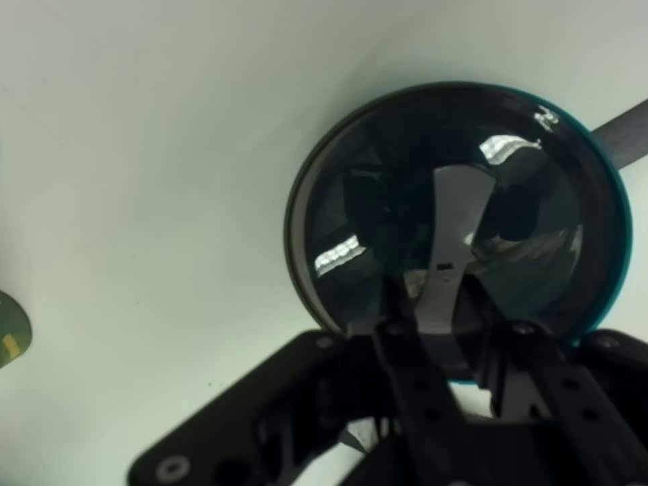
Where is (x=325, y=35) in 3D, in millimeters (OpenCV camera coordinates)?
(1, -79, 188)

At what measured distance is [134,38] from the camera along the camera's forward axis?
0.677ft

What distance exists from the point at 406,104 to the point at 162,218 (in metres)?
0.125

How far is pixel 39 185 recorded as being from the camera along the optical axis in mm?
242

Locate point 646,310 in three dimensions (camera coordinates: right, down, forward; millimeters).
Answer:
(129, 27, 195)

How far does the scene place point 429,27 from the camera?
0.179 meters

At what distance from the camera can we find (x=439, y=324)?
0.173 metres

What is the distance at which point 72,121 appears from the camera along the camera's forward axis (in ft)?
0.741

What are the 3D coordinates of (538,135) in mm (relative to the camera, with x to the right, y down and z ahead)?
(73, -37, 166)

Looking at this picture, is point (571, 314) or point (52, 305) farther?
point (52, 305)

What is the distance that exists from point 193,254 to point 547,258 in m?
0.153

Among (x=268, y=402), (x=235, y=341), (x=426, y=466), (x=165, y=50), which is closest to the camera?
(x=426, y=466)

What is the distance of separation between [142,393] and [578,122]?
24.7 cm

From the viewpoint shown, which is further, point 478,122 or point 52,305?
point 52,305

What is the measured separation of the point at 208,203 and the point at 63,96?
0.079 metres

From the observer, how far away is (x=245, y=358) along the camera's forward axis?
24.9 centimetres

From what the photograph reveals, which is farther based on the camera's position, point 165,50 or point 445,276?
point 165,50

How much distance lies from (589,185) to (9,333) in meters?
0.279

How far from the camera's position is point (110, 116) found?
221mm

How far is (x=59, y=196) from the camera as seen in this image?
0.792 feet

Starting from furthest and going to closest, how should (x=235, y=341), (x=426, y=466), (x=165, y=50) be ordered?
(x=235, y=341)
(x=165, y=50)
(x=426, y=466)

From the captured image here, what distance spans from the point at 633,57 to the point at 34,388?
33.4 cm

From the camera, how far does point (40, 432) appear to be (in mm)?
302
